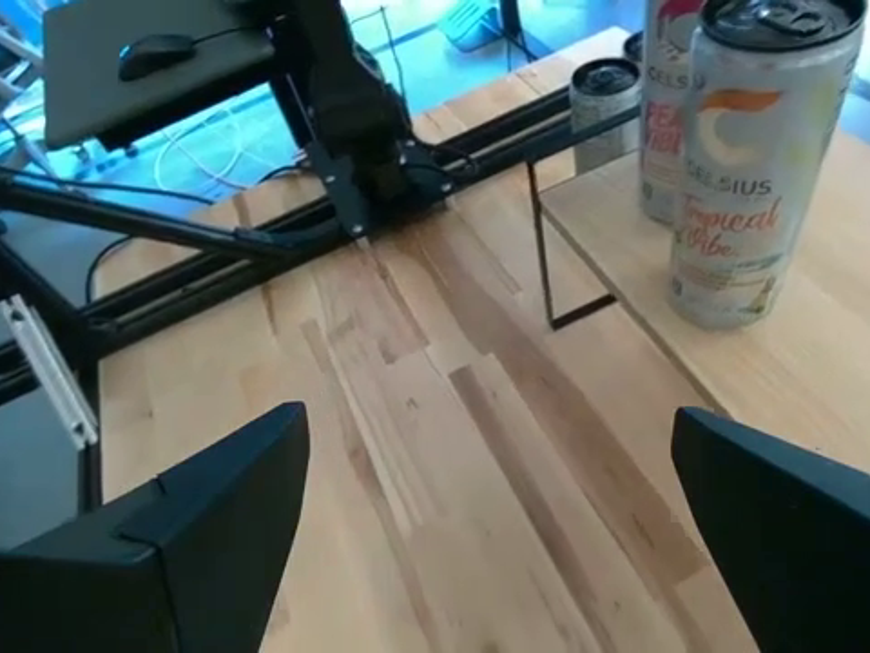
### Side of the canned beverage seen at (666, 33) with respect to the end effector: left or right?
right

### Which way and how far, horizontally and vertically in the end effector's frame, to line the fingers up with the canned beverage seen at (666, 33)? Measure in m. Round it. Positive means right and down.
[0.09, -0.09]

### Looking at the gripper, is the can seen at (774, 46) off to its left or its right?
right

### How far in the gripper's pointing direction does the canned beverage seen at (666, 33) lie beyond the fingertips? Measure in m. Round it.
0.22

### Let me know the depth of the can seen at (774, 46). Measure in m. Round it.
0.20

